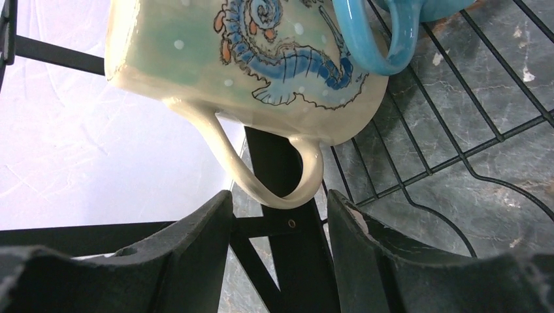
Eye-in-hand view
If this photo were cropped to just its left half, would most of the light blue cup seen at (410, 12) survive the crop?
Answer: no
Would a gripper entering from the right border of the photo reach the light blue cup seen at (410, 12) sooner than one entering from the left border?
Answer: yes
